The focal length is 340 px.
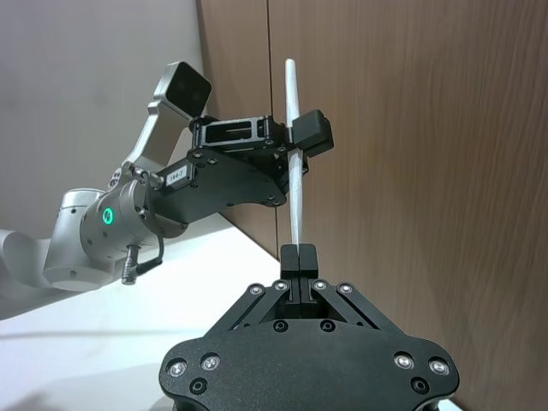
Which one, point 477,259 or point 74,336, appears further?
point 74,336

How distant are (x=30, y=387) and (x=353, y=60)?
1.936ft

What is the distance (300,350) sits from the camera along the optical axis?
108mm

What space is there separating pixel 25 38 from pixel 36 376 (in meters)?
0.64

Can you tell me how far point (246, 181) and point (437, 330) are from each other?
0.30 meters

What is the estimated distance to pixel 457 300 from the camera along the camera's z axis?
35.4cm

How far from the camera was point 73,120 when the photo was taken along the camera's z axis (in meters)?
0.76

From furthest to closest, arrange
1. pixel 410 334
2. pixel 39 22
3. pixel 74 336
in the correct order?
pixel 39 22
pixel 74 336
pixel 410 334

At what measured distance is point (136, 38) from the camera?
767 millimetres

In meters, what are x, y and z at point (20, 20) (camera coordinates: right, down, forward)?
(-0.507, -0.369, 0.665)

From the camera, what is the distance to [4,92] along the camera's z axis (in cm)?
69.1

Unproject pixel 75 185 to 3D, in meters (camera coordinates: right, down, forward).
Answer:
(-0.486, -0.049, 0.812)

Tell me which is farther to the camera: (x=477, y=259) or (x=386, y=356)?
(x=477, y=259)

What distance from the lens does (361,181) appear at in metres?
0.45

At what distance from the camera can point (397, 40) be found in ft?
1.16

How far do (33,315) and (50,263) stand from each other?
14.75 inches

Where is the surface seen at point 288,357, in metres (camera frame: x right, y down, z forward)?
(0.004, 0.048, 0.105)

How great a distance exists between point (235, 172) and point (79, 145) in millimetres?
721

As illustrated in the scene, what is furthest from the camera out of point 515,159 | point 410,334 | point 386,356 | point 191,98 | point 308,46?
point 308,46

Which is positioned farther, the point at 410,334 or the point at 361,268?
the point at 361,268

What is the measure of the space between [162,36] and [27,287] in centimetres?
67.3

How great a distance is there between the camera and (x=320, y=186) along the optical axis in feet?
1.74

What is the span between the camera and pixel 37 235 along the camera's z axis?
0.81 m
